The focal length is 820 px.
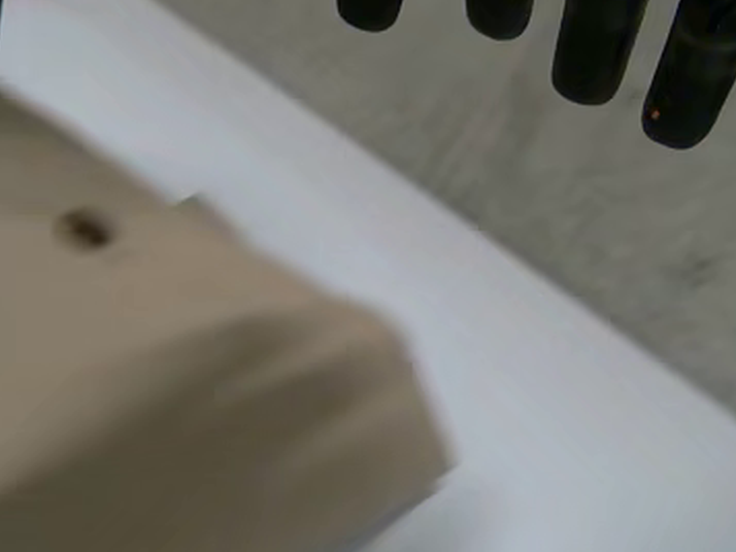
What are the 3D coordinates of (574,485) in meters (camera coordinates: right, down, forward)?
(0.098, 0.100, 0.385)

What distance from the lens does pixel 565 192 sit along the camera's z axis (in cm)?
65.3

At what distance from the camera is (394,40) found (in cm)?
70.3

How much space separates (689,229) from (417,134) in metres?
0.234

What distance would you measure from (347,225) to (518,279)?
16.4cm

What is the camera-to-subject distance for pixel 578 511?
36.6 cm

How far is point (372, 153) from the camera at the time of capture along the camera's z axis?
28.59 inches

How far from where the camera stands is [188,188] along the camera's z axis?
0.454m

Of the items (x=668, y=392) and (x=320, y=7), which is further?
(x=320, y=7)

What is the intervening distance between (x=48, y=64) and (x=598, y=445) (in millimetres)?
403

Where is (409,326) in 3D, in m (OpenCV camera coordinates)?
(0.022, 0.028, 0.443)

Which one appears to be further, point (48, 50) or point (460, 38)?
point (460, 38)

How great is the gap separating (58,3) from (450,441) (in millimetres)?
487

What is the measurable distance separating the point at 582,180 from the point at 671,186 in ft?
0.216

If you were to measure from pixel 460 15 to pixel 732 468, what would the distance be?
1.313ft

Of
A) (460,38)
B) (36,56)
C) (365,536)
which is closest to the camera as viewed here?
(365,536)

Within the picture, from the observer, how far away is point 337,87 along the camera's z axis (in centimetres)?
73.4

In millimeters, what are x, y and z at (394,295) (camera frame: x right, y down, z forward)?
(15, 12, 470)

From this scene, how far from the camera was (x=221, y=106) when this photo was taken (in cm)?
62.3

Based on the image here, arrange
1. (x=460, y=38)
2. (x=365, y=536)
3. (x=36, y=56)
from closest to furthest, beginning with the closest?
(x=365, y=536), (x=36, y=56), (x=460, y=38)

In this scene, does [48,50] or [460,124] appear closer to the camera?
[48,50]

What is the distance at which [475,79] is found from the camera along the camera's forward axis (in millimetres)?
675

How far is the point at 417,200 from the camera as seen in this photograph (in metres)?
0.670
